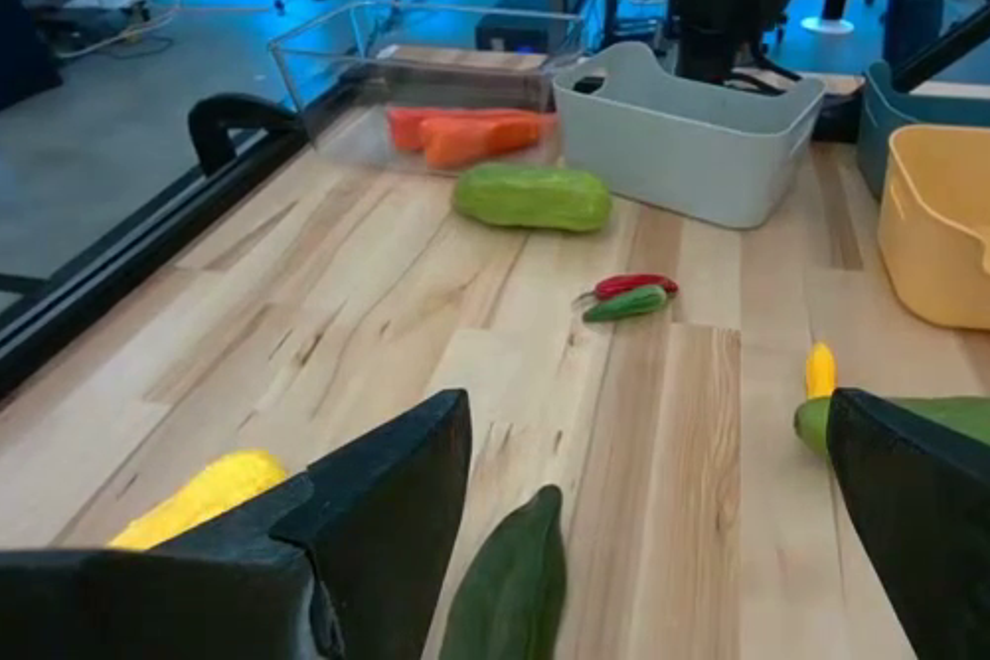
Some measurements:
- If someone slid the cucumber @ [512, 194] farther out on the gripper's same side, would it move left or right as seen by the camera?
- left
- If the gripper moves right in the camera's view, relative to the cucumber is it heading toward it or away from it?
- away from it
